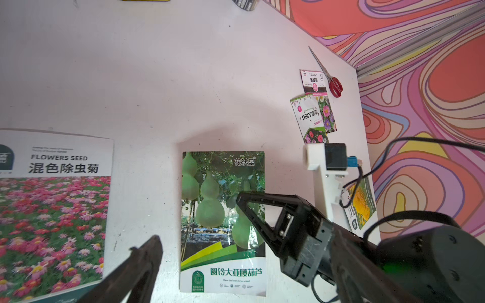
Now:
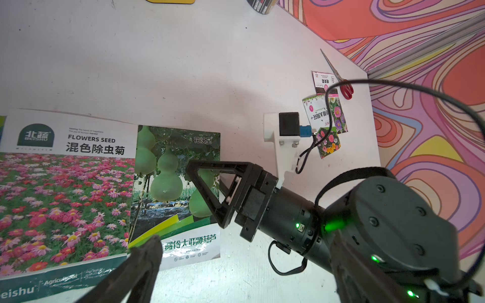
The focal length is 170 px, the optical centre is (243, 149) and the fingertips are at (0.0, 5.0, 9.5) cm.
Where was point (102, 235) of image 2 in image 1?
[73, 263]
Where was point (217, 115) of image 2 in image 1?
[200, 121]
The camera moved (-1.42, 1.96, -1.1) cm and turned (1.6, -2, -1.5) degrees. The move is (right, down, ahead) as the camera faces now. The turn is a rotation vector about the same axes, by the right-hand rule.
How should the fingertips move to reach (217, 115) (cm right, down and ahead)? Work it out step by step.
Match in image 1: (200, 121)
Lens distortion: small
Corrected for the turn = (200, 121) rotated by (-1.6, 2, 1.5) degrees = (207, 125)
Parallax in x = 207 − 217 = -10 px
Pixels from centre = 207 − 243 = -36 px
Depth = (focal length × move right − pixels from centre × move ahead) / parallax = (170 × (-1.42) − (-36) × (-1.1)) / (-10) = (-241.4 − 39.6) / (-10) = -281 / (-10) = 28.1 cm
Right of the camera ≈ -4.3 cm
Down from the camera ≈ -5.2 cm
From the fingertips = (right, down, depth) − fingertips = (-4.3, -5.2, 28.1) − (0.0, 5.0, 9.5) = (-4.3, -10.2, 18.6) cm
Between the fingers? no
